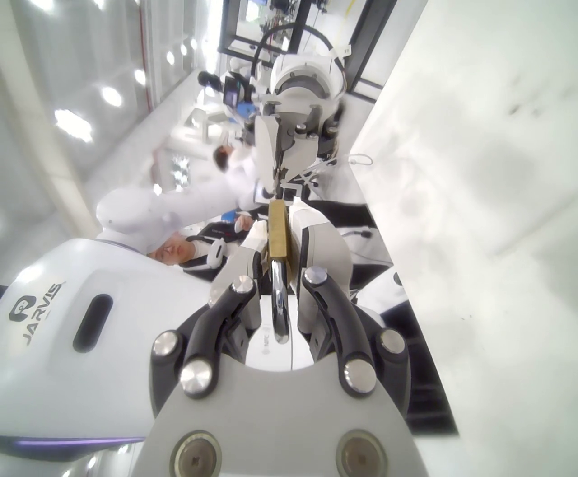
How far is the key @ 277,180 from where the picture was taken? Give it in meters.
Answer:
approximately 0.162 m
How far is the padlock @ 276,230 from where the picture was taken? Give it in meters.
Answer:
approximately 0.102 m
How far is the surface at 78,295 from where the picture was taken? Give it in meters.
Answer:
approximately 0.247 m
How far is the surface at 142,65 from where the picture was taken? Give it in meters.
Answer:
approximately 4.023 m
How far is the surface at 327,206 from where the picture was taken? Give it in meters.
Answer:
approximately 1.110 m
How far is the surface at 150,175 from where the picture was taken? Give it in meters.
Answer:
approximately 4.310 m
